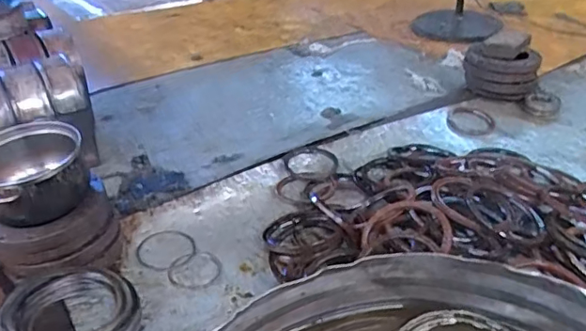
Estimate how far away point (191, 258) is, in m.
1.083
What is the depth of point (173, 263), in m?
1.133
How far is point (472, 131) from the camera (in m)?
1.639
